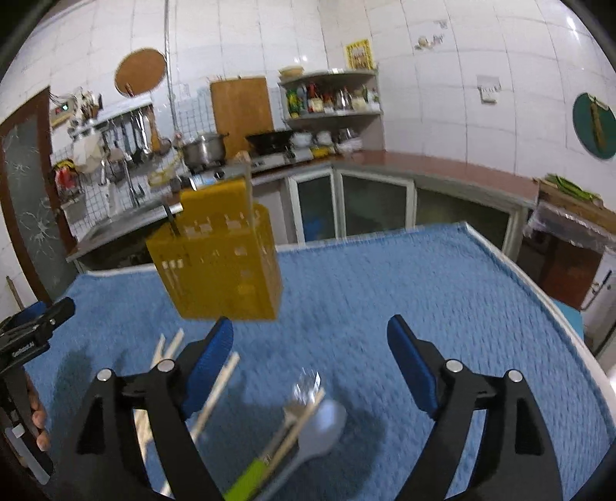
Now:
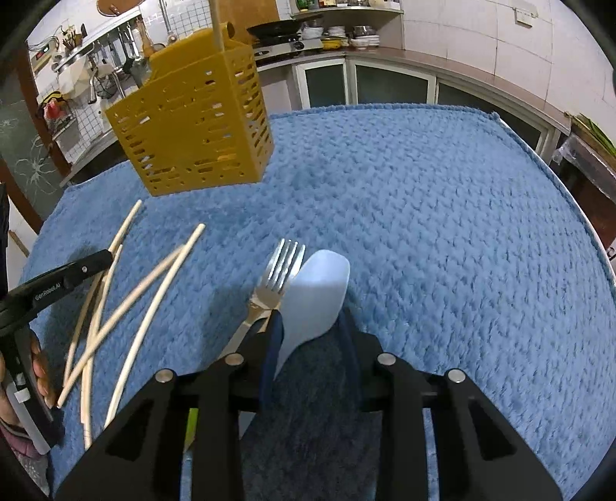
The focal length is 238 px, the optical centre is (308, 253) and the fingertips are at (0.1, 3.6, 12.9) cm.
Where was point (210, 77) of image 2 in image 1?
[242, 248]
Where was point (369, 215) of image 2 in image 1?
[359, 348]
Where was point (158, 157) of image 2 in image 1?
[193, 294]
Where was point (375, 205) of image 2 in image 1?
[363, 340]
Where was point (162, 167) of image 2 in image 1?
[195, 301]
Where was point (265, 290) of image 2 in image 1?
[295, 404]
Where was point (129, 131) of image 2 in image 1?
[168, 268]
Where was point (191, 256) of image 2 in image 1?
[233, 377]
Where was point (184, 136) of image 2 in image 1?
[218, 285]
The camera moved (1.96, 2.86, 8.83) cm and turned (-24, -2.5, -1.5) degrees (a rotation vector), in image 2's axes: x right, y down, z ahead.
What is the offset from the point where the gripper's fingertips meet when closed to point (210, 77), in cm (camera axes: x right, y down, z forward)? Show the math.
Same point in image 1: (242, 248)
Lens distortion: too large to triangulate
Depth ≈ 13.5 cm
Right of the camera ≈ -7.7 cm
Down from the camera ≈ -13.7 cm
From the fingertips = (right, down, depth) - fingertips = (-7.7, -13.7, 13.5) - (0.1, 3.6, 12.9) = (-7.8, -17.3, 0.6) cm
If I closed now, would that point be between the fingertips? no
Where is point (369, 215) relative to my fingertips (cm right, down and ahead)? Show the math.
Same point in image 1: (359, 348)
Lens distortion: too large to triangulate
Depth ≈ 17.5 cm
Right of the camera ≈ 4.6 cm
Down from the camera ≈ -2.9 cm
From the fingertips = (right, down, depth) - fingertips = (4.6, -2.9, 17.5) - (0.1, 3.6, 12.9) = (4.5, -6.5, 4.6) cm
If I closed now, would that point be between the fingertips? no
